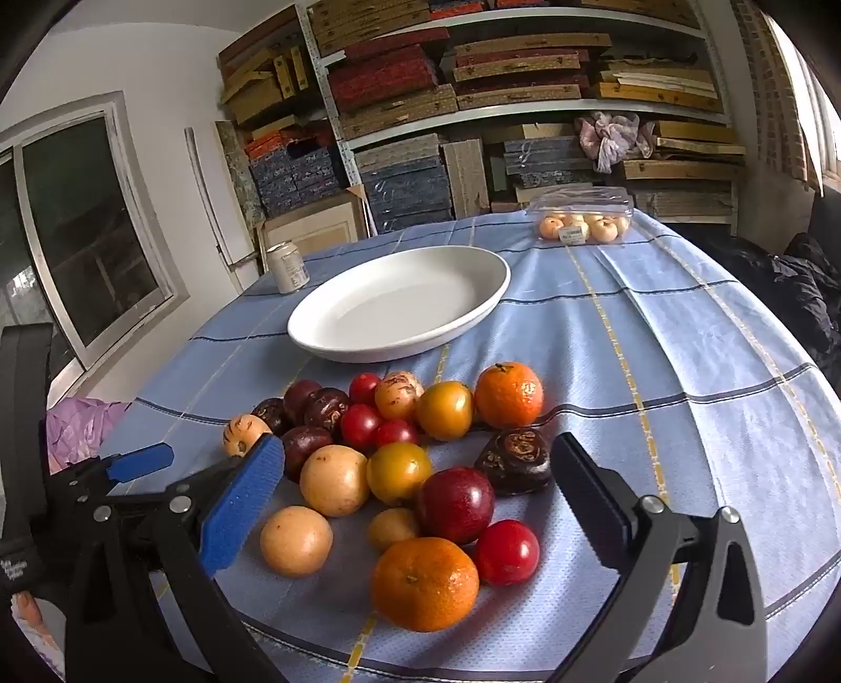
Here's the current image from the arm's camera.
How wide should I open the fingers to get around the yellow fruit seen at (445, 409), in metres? 0.037 m wide.
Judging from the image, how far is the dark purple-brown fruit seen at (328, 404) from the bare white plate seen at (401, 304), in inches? Approximately 7.4 in.
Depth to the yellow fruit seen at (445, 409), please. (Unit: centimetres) Around 19.7 cm.
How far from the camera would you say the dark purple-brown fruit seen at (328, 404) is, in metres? It's 0.222 m away.
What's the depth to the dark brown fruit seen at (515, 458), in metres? I'd say 0.161 m.
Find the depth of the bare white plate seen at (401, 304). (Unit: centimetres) Approximately 38.2 cm.
